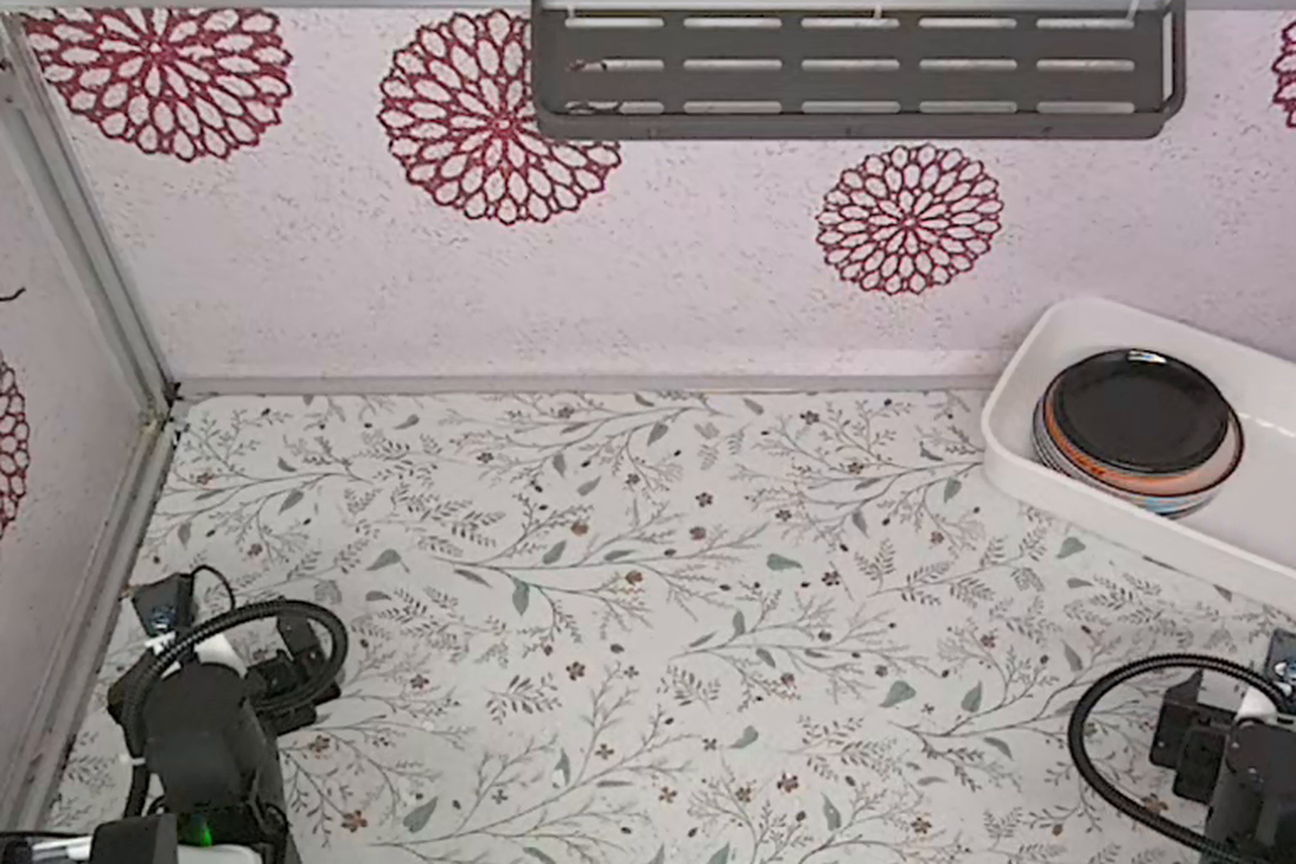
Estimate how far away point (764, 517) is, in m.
1.14
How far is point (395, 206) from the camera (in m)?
1.13
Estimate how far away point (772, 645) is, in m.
1.05
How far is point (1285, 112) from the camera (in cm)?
107.3
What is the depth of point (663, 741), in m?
0.99
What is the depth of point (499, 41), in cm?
101.4
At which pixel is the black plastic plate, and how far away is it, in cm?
(1138, 408), 113.9 cm
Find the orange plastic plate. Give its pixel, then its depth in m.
(1229, 450), 1.119 m
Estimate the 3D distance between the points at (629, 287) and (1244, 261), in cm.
58.3
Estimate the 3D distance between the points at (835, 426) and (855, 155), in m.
0.26
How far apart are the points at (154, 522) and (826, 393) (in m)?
0.65
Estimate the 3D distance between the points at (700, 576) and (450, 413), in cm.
31.4
